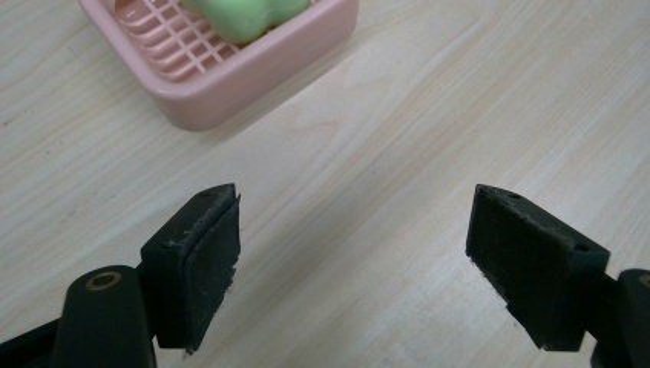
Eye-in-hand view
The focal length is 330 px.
<question>Compute the depth of the soap dish at 253,72 in camera coordinates. In centimeters, please.</question>
<answer>15</answer>
<question>Measure how far the soap dish at 253,72 and the spot at pixel 276,181 are from each other. In centimeters, please.</question>
<answer>5</answer>
<question>If I'm looking through this camera, how far away is the spot at pixel 80,20 in centimeters?</question>
<answer>18</answer>
<question>What's the camera's distance to the spot at pixel 269,20 in centimeters?</question>
<answer>15</answer>
<question>What distance separates the spot at pixel 463,299 from the camera in centimeters?</question>
<answer>16</answer>
<question>Distance of the spot at pixel 498,164 relative to the spot at pixel 477,236 in centimeters?</question>
<answer>10</answer>
